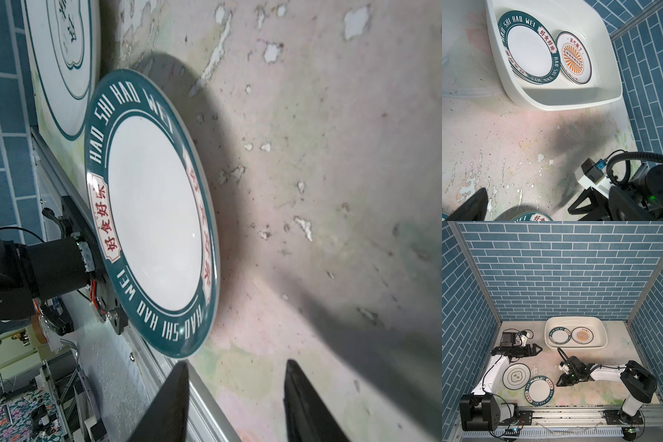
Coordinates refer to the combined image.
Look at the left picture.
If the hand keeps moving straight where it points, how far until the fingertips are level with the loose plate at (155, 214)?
102 mm along the approach axis.
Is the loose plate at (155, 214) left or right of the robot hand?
Pretty sure it's left.
